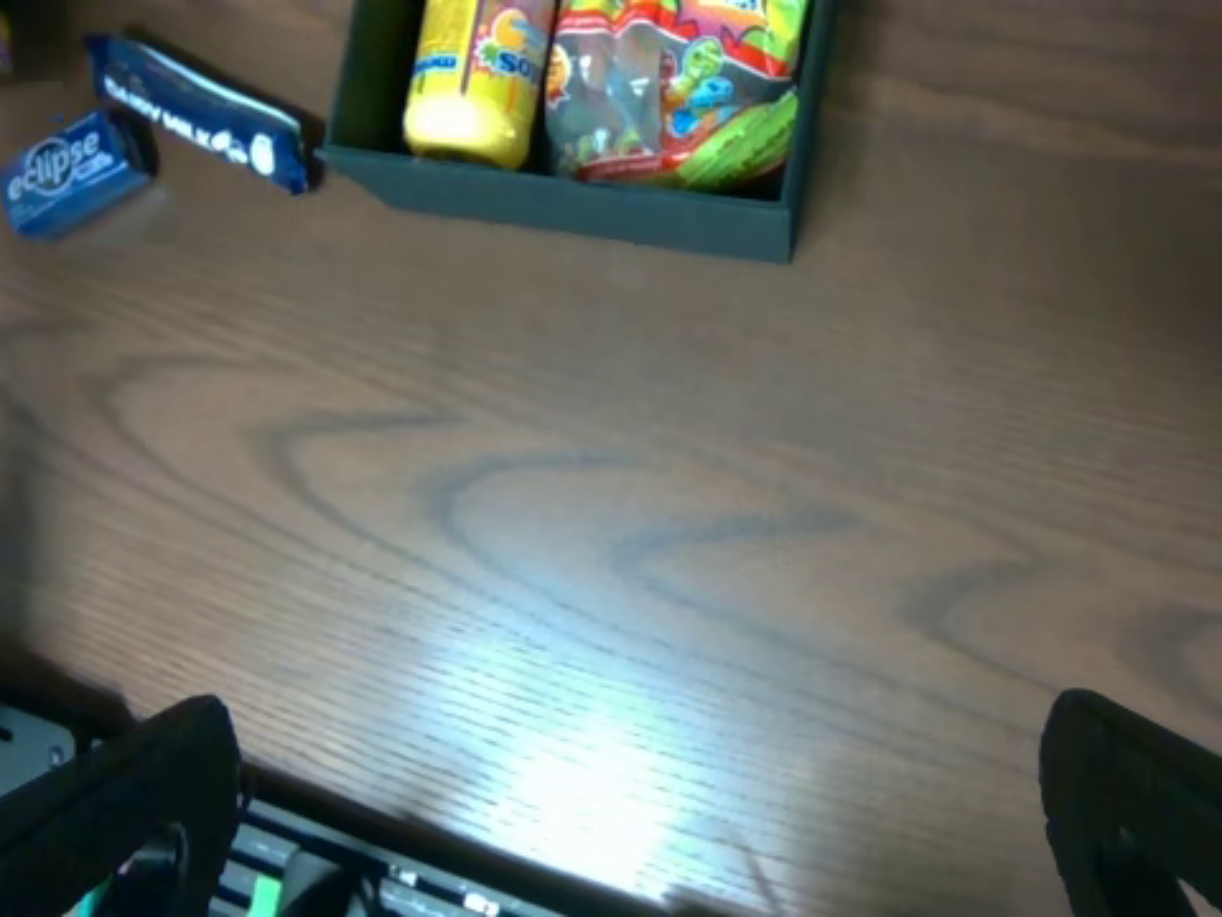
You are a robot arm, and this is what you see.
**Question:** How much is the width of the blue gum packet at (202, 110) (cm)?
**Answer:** 3.3

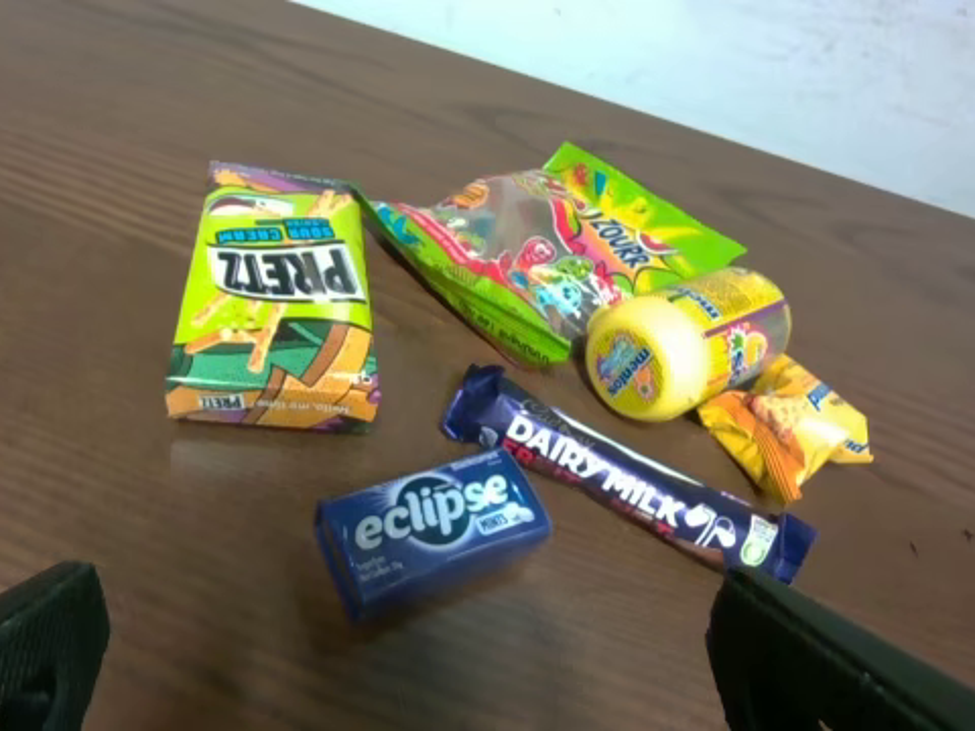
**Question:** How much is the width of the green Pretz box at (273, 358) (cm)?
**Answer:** 7.3

